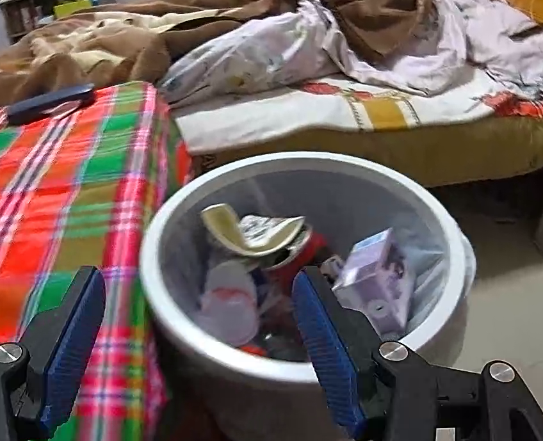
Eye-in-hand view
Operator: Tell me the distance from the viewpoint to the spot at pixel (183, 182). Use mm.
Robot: 567 millimeters
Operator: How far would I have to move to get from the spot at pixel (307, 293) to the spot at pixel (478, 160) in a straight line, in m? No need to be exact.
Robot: 0.85 meters
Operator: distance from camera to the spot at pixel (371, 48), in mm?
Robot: 906 millimeters
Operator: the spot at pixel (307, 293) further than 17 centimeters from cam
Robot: nope
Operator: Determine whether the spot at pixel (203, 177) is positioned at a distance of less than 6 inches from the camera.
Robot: nope
